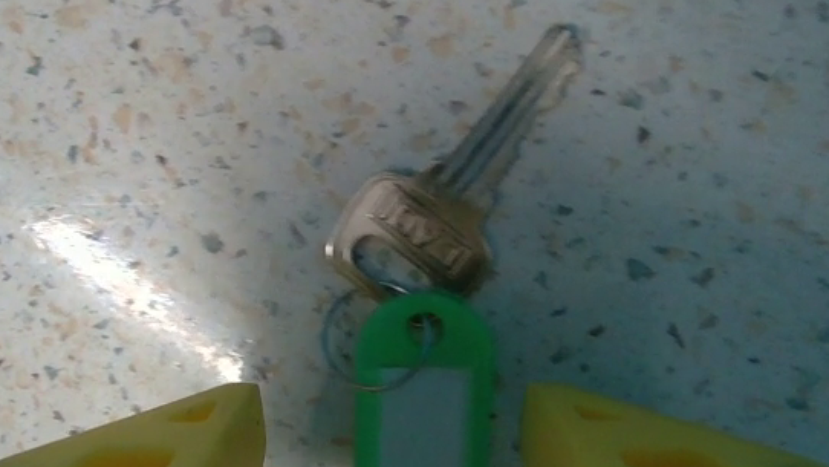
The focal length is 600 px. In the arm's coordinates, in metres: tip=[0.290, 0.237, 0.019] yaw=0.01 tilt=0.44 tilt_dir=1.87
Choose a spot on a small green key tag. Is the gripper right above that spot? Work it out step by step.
Small green key tag: pixel (421, 432)
Going straight down, the gripper lands at: (394, 401)
Offset right in the image ≈ 0.005 m
Offset up in the image ≈ -0.006 m
Image right, in the arm's axes = (cos(yaw), sin(yaw)) = (cos(0.01), sin(0.01)) = (1.000, 0.010)
Image up, in the arm's axes = (-sin(yaw), cos(yaw)) = (-0.010, 1.000)
Move = offset right × image right + offset up × image up = 0.005 × (1.000, 0.010) + (-0.006) × (-0.010, 1.000) = (0.005, -0.006) m
New position = tip + move = (0.290, 0.237) + (0.005, -0.006) = (0.295, 0.231) m
Distance to move = √(0.005² + (-0.006)²) = 0.008 m
Lined up (within 0.02 m)? 0.008 < 0.02, so yes
